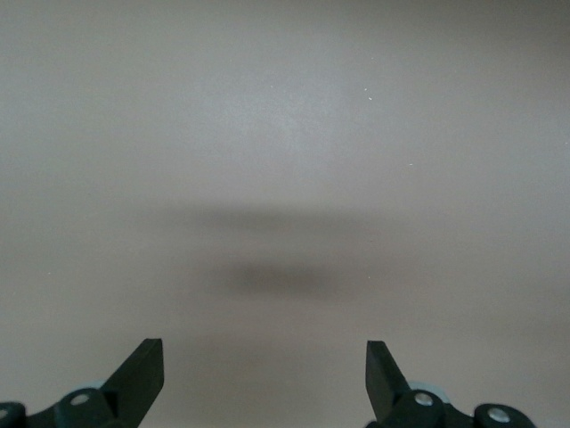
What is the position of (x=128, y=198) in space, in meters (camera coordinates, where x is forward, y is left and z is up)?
(0.454, 0.209, 0.027)

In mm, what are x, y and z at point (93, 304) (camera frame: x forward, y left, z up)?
(477, 269, -119)

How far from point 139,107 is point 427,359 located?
525 mm

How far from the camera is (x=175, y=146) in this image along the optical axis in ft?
1.459

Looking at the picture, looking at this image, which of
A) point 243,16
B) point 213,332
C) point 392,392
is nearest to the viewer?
point 392,392

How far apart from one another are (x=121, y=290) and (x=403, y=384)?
0.456 m

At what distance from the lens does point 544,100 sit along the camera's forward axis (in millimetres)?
443

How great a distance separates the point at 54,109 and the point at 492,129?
563mm

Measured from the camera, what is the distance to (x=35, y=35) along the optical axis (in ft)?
1.389

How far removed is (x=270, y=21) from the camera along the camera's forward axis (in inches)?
16.71

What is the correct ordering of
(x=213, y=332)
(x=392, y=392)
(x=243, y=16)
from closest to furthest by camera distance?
1. (x=392, y=392)
2. (x=243, y=16)
3. (x=213, y=332)

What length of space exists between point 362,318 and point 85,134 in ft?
1.461

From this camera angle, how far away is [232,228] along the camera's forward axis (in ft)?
1.519

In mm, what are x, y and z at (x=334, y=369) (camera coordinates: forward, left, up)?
(497, -68, -218)

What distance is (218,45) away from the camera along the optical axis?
42.7cm

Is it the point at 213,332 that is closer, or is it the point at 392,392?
the point at 392,392

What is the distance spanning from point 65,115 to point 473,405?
73.1cm

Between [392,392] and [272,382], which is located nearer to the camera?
[392,392]

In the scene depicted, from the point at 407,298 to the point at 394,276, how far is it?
0.120 feet

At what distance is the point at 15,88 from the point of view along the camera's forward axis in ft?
1.421

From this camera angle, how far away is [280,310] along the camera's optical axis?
0.481 meters

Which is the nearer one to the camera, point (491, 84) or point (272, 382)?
point (491, 84)

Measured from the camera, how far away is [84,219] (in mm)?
458
